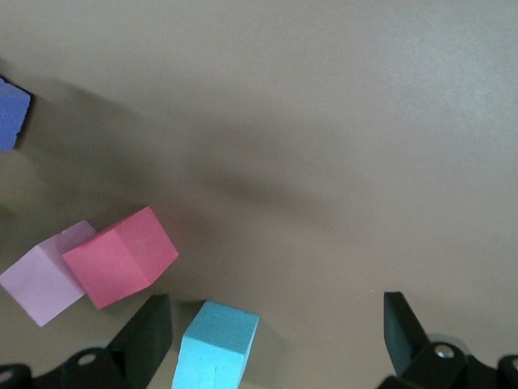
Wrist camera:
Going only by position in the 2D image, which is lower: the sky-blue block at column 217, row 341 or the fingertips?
the sky-blue block at column 217, row 341
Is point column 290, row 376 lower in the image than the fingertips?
yes
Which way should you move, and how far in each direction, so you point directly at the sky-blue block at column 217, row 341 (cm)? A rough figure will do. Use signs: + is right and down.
-6, +12
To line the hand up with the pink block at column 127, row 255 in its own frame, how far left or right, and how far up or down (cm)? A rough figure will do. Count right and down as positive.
-14, +3
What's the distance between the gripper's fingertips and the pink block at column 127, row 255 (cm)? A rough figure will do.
20
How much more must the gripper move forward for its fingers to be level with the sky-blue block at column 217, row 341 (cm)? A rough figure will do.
15
